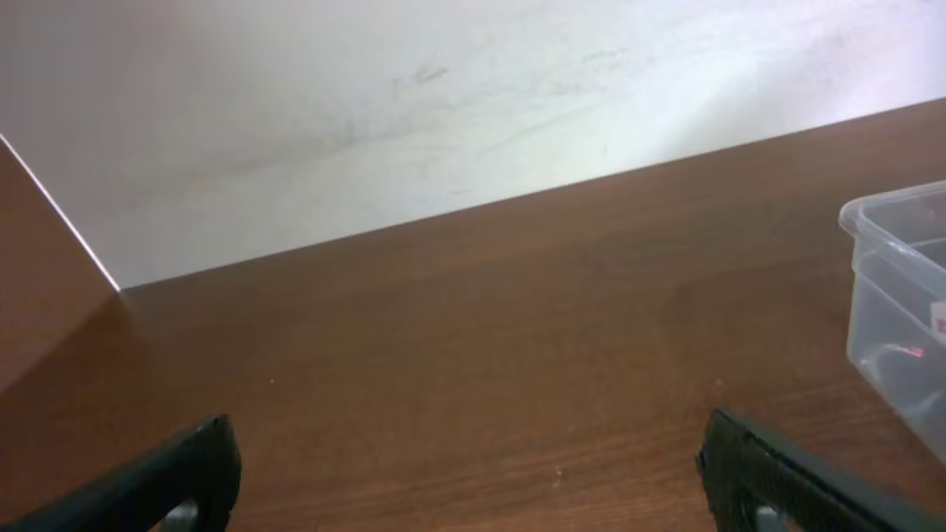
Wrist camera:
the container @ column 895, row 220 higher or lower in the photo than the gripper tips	Higher.
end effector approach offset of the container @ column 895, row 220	17.0 cm.
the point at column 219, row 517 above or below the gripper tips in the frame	Below.
